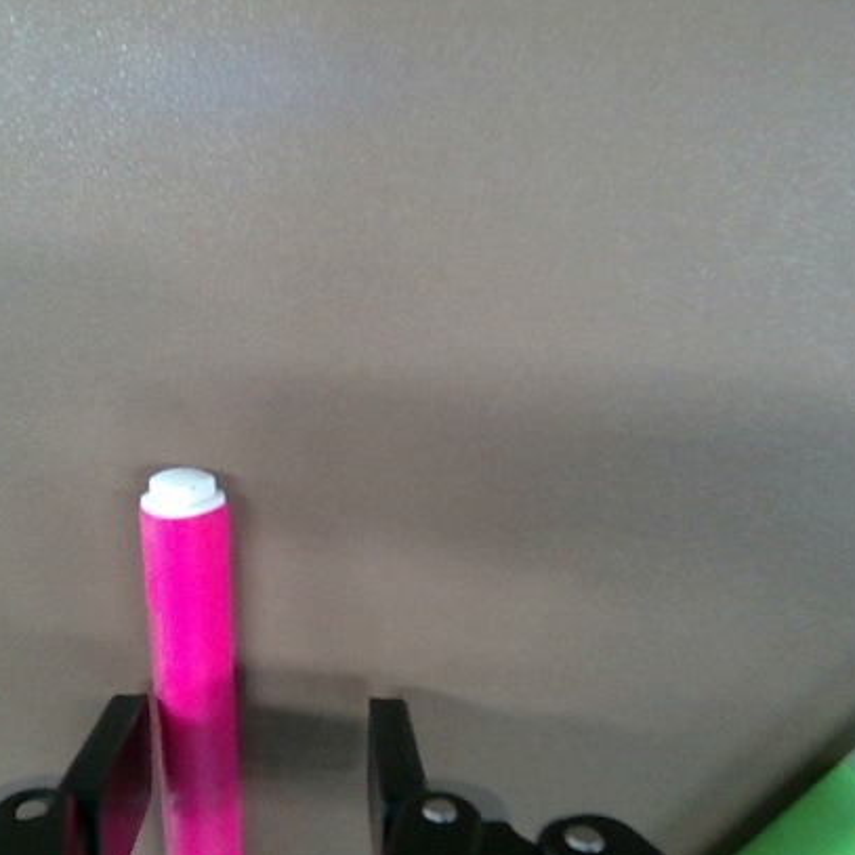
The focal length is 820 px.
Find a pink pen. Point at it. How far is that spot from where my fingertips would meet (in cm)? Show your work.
Where the fingertips would meet: pixel (264, 746), depth ≈ 16.4 cm
Pink pen: pixel (183, 515), depth ≈ 14.3 cm
Ahead = object depth - fingertip depth = 14.3 - 16.4 = -2.1 cm
Right of the fingertips ≈ -1.3 cm
Down from the fingertips ≈ -4.8 cm
Total distance = sqrt(ahead^2 + right^2 + down^2) = sqrt((-2.1)^2 + (-1.3)^2 + (-4.8)^2) = 5.4 cm
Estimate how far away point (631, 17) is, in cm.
13.3
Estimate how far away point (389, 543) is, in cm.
15.5
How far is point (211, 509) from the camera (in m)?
0.14
